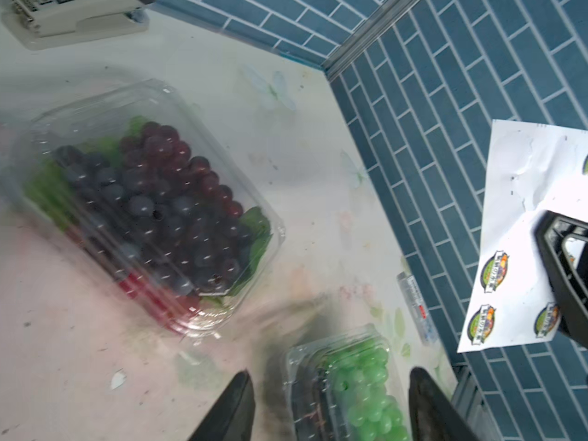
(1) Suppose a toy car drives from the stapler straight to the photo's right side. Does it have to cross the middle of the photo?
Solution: yes
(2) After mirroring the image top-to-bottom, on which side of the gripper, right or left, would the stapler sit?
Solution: left
